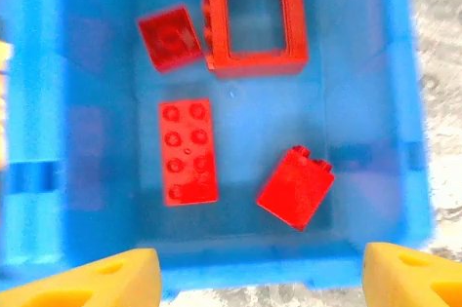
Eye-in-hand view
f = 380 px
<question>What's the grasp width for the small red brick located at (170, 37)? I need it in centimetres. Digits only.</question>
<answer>3.1</answer>
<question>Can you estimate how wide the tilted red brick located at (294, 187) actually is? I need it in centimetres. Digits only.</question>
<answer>3.4</answer>
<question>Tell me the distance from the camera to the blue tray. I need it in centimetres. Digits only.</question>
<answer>15.9</answer>
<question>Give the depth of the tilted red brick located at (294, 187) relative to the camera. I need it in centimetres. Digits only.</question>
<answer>22.3</answer>
